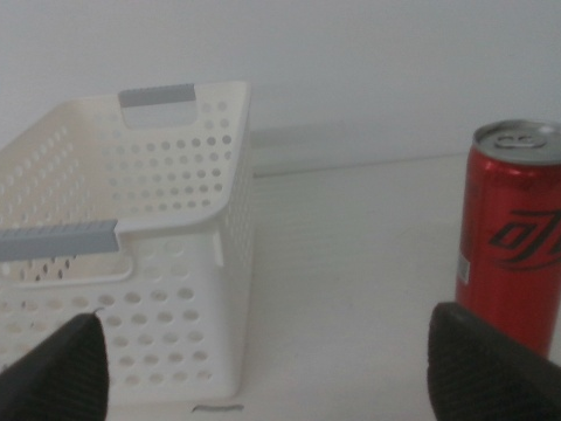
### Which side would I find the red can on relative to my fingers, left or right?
Right, that's it.

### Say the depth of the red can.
Its depth is about 267mm.

